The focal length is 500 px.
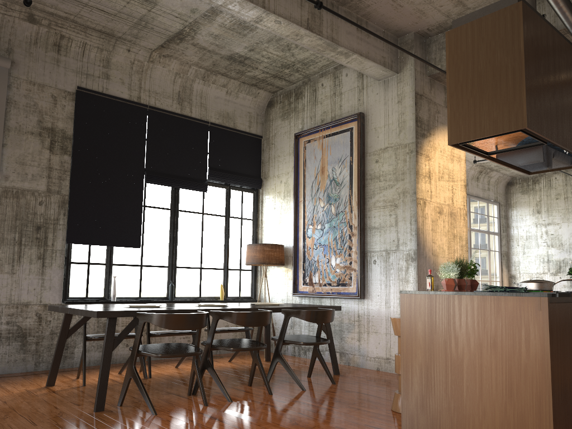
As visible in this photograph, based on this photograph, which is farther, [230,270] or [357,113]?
[230,270]

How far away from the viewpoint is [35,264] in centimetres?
730

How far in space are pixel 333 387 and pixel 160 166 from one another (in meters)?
4.89

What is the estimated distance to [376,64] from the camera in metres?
7.57

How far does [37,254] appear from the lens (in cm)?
733

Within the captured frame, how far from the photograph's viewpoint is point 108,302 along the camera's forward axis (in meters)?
7.92

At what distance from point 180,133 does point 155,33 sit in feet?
6.01

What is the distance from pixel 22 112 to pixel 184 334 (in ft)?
13.4

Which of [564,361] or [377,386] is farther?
[377,386]

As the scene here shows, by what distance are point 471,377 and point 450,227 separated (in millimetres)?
4534

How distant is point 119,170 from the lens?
8.28 metres

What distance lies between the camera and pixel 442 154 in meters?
8.06

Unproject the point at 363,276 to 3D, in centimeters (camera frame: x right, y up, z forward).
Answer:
(125, -75, 802)

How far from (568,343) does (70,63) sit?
776cm

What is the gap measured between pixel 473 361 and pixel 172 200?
642cm

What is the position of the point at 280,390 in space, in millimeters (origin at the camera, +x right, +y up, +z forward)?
(-66, -1983, 6149)

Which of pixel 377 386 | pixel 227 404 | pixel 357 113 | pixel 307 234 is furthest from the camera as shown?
pixel 307 234

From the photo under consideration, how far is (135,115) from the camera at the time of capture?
8.55 meters

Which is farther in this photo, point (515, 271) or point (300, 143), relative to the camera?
point (515, 271)

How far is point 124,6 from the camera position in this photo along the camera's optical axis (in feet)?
23.5

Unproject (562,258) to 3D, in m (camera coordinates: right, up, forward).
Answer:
(9.05, -0.91, 16.20)

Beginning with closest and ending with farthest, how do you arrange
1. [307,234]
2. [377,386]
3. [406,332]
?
[406,332]
[377,386]
[307,234]

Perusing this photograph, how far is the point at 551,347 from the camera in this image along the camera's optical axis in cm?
346
